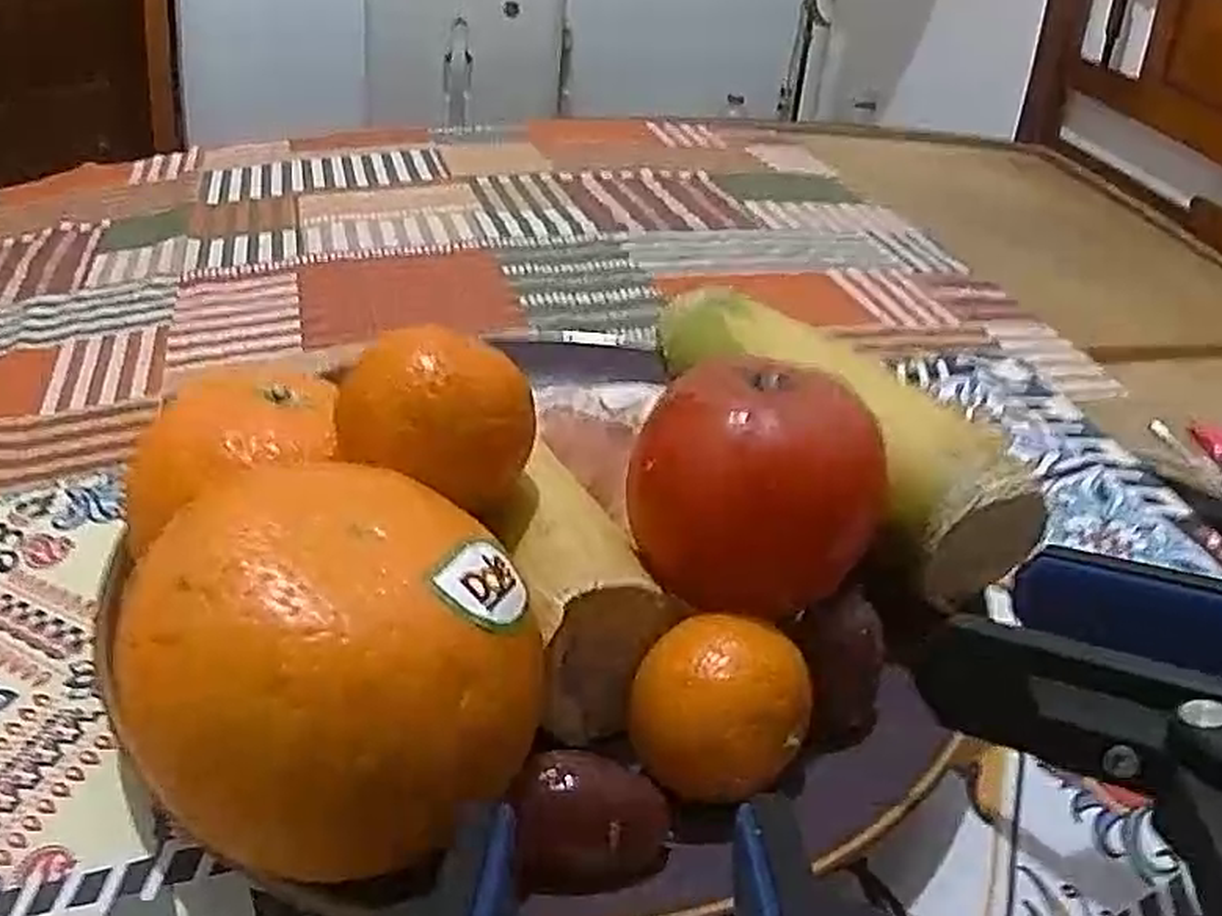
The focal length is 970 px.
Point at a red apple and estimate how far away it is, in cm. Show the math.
Pixel: (756, 490)
Endpoints: (629, 467), (882, 508)
Size in the image = √((882 - 629)² + (508 - 467)²) = 256 px
Actual size ≈ 4.7 cm
Distance = focal length · actual size / size in the image = 970 · 4.7 / 256 = 17.8 cm
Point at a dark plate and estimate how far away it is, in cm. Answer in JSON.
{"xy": [871, 792], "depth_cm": 16.5}
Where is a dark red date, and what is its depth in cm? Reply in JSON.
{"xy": [592, 822], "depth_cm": 15.0}
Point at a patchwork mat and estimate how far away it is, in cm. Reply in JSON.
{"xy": [392, 270], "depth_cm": 81.6}
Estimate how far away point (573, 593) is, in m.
0.167
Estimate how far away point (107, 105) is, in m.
2.057
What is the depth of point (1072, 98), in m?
1.440
